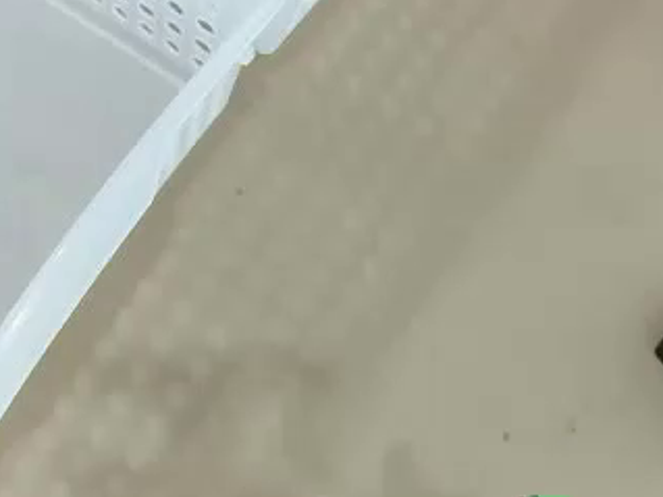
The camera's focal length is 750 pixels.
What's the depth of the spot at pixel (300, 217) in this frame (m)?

0.262 metres.

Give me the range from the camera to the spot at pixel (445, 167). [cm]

27.6 centimetres.

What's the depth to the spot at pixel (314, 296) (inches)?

10.1 inches.

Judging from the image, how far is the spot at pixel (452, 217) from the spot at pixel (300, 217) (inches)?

2.2 inches.

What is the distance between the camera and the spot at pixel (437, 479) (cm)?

24.9 centimetres.

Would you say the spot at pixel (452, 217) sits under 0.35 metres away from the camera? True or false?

True.

